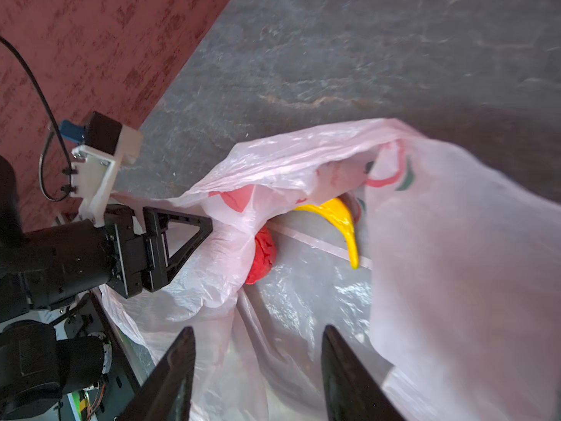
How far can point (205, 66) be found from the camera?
47.1 cm

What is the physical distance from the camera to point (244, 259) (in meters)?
0.266

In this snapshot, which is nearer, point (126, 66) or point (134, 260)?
point (134, 260)

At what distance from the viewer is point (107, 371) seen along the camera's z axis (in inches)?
13.73

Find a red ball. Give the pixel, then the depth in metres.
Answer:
(263,254), 0.293 metres

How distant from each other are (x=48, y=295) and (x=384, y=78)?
41.0 cm

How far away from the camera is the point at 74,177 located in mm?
209

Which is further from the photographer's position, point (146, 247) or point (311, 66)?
point (311, 66)

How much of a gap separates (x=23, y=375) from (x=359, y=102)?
0.485 metres

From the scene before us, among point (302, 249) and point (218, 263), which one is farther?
point (302, 249)

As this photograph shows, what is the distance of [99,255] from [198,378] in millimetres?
165

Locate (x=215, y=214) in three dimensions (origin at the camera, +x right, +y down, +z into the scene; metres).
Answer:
(-0.065, 0.004, 0.251)

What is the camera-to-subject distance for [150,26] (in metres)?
0.460

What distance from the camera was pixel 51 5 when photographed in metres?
0.344

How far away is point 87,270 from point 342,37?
0.420 m

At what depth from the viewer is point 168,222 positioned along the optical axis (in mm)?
215

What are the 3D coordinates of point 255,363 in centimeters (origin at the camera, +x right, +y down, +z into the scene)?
(-3.1, 16.3, 30.3)

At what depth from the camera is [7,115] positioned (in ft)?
1.212
